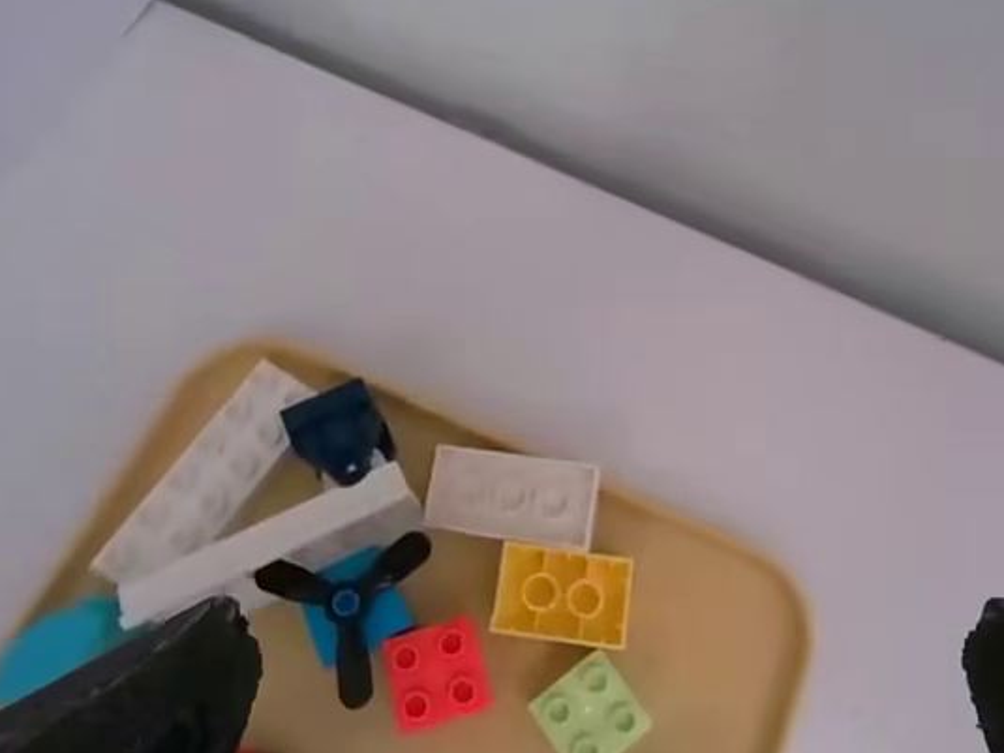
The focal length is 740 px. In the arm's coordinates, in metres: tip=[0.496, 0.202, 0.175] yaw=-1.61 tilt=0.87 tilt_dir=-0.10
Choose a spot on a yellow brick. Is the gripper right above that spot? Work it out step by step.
Yellow brick: pixel (565, 594)
Going straight down, the gripper lands at: (569, 675)
Error right in the picture ≈ -0.002 m
Error up in the picture ≈ 0.028 m
Picture right, in the arm's axes = (cos(yaw), sin(yaw)) = (cos(-1.61), sin(-1.61)) = (-0.039, -0.999)
Picture up, in the arm's axes = (-sin(yaw), cos(yaw)) = (0.999, -0.039)
Move = error right · picture right + error up · picture up = -0.002 · (-0.039, -0.999) + 0.028 · (0.999, -0.039) = (0.028, 0.001) m
New position = tip + move = (0.496, 0.202) + (0.028, 0.001) = (0.524, 0.203) m
Distance to move = √(0.028² + 0.001²) = 0.028 m
Lined up (within 0.02 m)? 0.028 ≥ 0.02, so no
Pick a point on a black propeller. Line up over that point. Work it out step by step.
Black propeller: pixel (349, 594)
Going straight down, the gripper lands at: (569, 675)
Error right in the picture ≈ -0.078 m
Error up in the picture ≈ 0.026 m
Picture right, in the arm's axes = (cos(yaw), sin(yaw)) = (cos(-1.61), sin(-1.61)) = (-0.039, -0.999)
Picture up, in the arm's axes = (-sin(yaw), cos(yaw)) = (0.999, -0.039)
Move = error right · picture right + error up · picture up = -0.078 · (-0.039, -0.999) + 0.026 · (0.999, -0.039) = (0.029, 0.077) m
New position = tip + move = (0.496, 0.202) + (0.029, 0.077) = (0.525, 0.279) m
Distance to move = √(0.029² + 0.077²) = 0.082 m
Lined up before the move (within 0.02 m)? 0.082 ≥ 0.02, so no
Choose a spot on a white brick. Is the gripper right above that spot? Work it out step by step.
White brick: pixel (515, 496)
Going straight down, the gripper lands at: (569, 675)
Error right in the picture ≈ -0.022 m
Error up in the picture ≈ 0.064 m
Picture right, in the arm's axes = (cos(yaw), sin(yaw)) = (cos(-1.61), sin(-1.61)) = (-0.039, -0.999)
Picture up, in the arm's axes = (-sin(yaw), cos(yaw)) = (0.999, -0.039)
Move = error right · picture right + error up · picture up = -0.022 · (-0.039, -0.999) + 0.064 · (0.999, -0.039) = (0.065, 0.019) m
New position = tip + move = (0.496, 0.202) + (0.065, 0.019) = (0.561, 0.221) m
Distance to move = √(0.065² + 0.019²) = 0.068 m
Lined up (within 0.02 m)? 0.068 ≥ 0.02, so no
